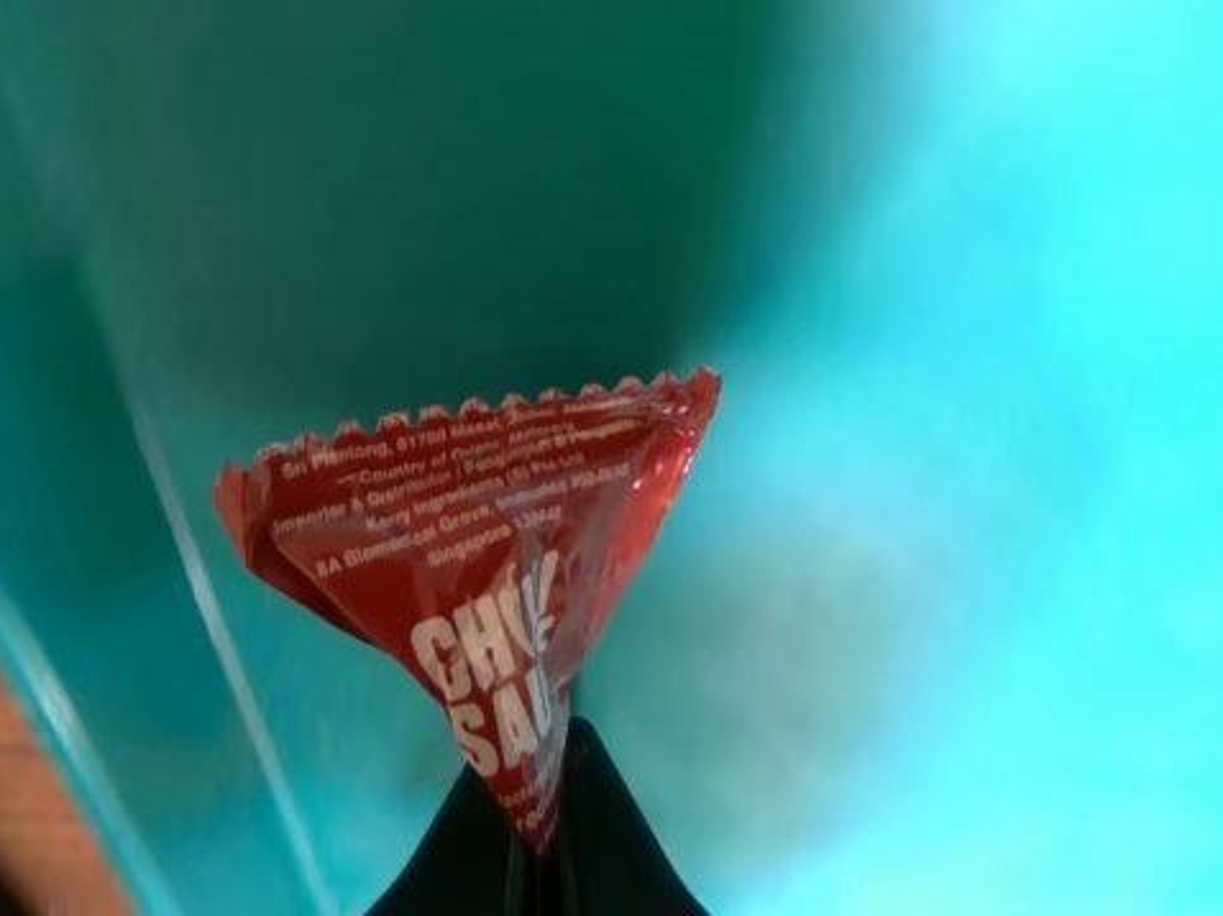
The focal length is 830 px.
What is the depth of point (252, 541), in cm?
6.6
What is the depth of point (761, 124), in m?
0.068
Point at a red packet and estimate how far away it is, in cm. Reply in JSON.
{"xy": [451, 528], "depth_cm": 6.4}
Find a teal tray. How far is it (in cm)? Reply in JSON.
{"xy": [167, 226], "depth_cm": 7.7}
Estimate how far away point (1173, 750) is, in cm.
9.6
